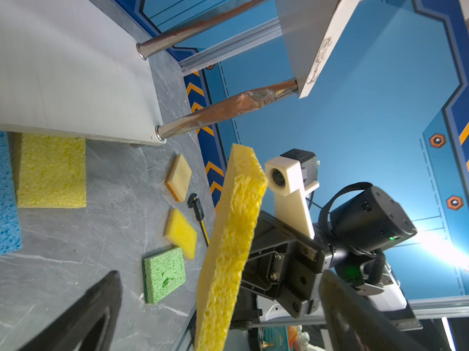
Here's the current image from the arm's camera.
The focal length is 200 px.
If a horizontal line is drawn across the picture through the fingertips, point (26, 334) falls below it.
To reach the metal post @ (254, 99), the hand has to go right.
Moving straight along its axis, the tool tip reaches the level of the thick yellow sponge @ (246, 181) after 2.1 centimeters.
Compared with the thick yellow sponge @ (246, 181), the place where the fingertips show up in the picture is lower.
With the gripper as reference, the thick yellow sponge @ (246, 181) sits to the right.
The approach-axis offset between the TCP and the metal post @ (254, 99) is 30.4 centimeters.
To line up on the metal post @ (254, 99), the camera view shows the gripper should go up.
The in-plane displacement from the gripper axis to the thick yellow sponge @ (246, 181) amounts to 1.3 centimeters to the right and 3.9 centimeters up.
